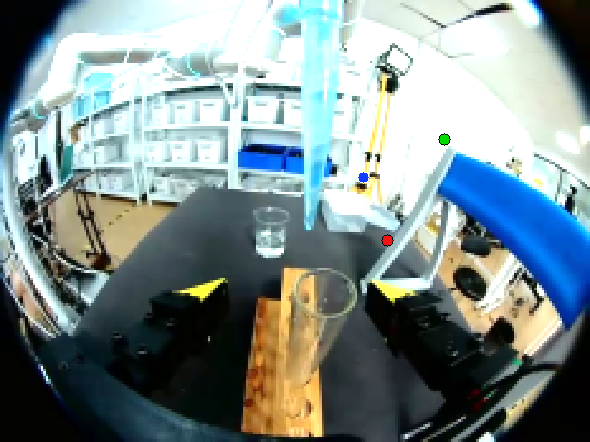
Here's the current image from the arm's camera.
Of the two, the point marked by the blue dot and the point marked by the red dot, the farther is the point marked by the blue dot.
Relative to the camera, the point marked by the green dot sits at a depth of 6.7 feet.
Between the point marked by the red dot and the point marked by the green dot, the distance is 8.9 feet.
